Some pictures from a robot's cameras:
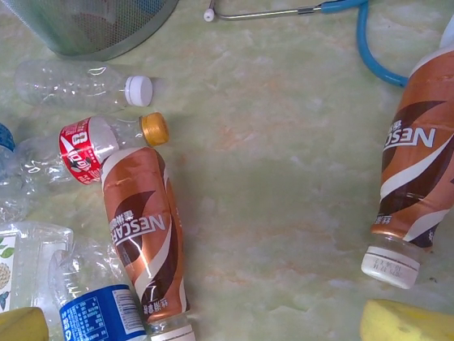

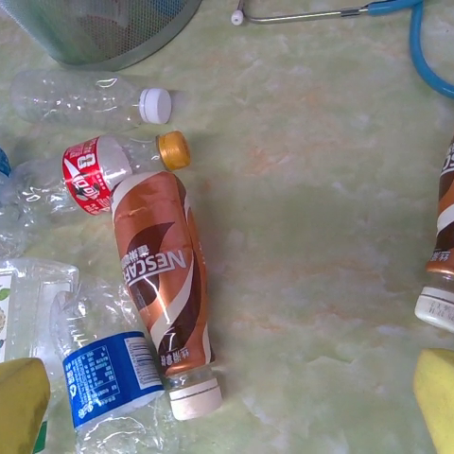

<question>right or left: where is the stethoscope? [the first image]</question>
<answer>right</answer>
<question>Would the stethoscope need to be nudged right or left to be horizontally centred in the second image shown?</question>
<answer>left</answer>
